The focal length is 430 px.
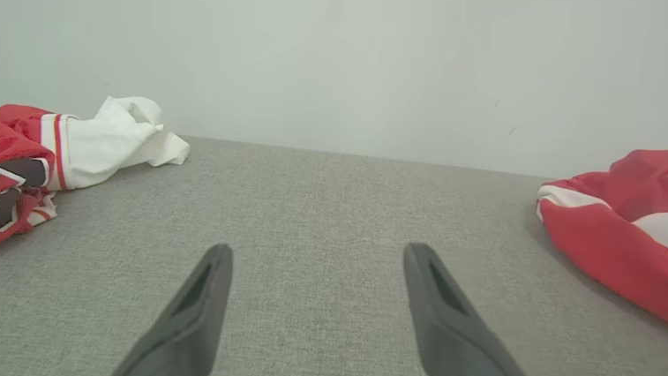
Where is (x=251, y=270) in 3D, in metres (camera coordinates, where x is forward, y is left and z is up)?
(0.256, 0.051, -0.051)

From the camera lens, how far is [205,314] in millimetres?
83

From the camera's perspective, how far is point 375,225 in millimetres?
317

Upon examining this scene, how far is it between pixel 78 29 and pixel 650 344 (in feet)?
2.248

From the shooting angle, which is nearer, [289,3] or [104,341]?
[104,341]

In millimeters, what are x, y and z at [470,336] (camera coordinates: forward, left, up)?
(74, -24, -26)

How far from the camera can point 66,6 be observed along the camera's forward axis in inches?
21.89

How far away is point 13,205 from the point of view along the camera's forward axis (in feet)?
0.806

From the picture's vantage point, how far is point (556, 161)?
2.132 ft

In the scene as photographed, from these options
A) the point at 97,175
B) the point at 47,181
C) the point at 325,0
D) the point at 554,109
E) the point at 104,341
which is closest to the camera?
the point at 104,341

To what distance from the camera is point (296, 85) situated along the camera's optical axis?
1.974 ft

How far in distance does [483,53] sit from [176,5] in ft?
1.312

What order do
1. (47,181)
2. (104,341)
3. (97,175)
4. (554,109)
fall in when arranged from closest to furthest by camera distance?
(104,341) < (47,181) < (97,175) < (554,109)

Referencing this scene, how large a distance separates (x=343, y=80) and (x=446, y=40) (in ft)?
0.464

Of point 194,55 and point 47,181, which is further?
point 194,55

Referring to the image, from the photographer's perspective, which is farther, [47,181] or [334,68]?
[334,68]

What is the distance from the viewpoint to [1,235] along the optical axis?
24.2 centimetres

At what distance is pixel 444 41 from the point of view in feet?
1.916

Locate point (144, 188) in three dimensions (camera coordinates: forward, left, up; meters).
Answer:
(0.332, 0.151, 0.000)

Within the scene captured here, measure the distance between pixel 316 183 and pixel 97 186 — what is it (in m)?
0.178

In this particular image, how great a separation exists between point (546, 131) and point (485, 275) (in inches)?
16.99

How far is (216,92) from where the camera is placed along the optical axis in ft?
1.978

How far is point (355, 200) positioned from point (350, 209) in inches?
0.68
